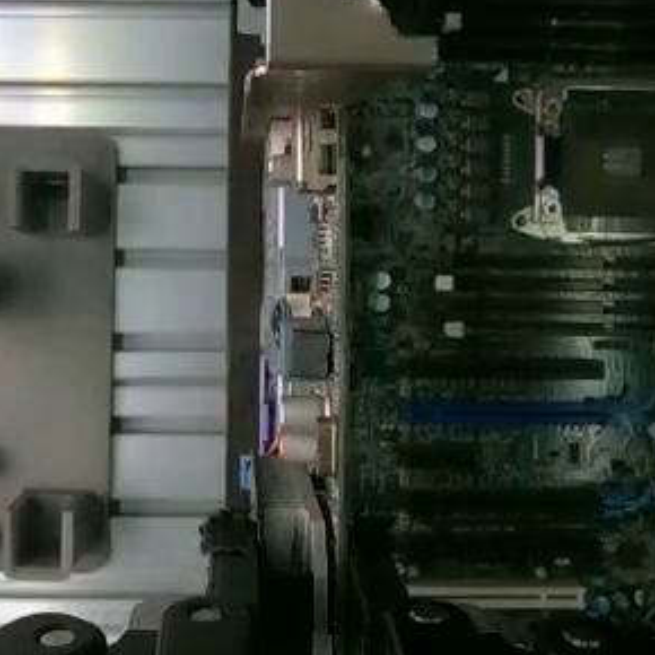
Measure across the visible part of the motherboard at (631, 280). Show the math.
Physical span ~ 25.3 cm
Edge pixels: (631, 73), (631, 619)
Span in the image = 619 - 73 = 546 px
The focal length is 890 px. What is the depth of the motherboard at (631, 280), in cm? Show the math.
Distance = focal length * physical span / span in the image = 890 * 25.3 / 546 = 41.2 cm
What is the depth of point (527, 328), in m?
0.407
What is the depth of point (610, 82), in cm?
40.8
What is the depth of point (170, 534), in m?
0.425
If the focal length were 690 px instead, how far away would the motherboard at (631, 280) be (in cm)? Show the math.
Distance = focal length * physical span / span in the image = 690 * 25.3 / 546 = 32.0 cm
